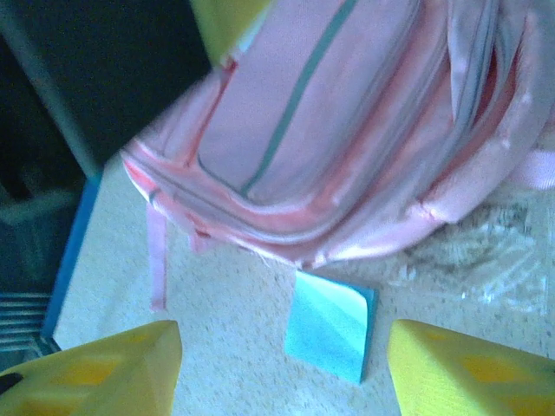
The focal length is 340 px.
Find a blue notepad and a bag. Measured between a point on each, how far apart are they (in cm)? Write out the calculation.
Blue notepad: at (329, 325), depth ≈ 29.3 cm
Bag: at (347, 130), depth ≈ 24.4 cm
Gap across the image ≈ 15.7 cm
Depth gap = 29.3 − 24.4 = 4.9 cm
Straight-line distance = √(gap across the image² + depth gap²) = √(15.7² + 4.9²) = 16.4 cm
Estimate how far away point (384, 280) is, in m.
0.282
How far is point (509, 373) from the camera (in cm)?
6.6
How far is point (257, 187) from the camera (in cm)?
28.2
